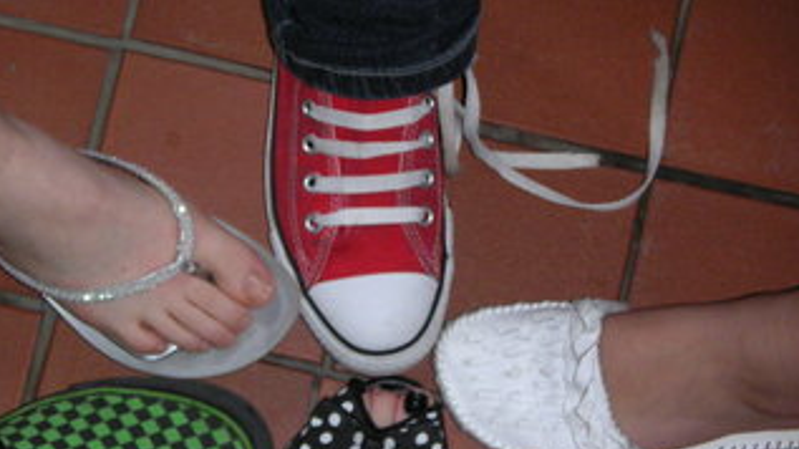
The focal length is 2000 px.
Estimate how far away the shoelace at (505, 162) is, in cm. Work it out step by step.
Edge pixels: (304, 187), (667, 112)
Real size ≈ 20.6 cm
Size in pixels = sqrt((667 - 304)^2 + (187 - 112)^2) = 371 px
Depth = focal length * real size / size in pixels = 2000 * 20.6 / 371 = 111.1 cm
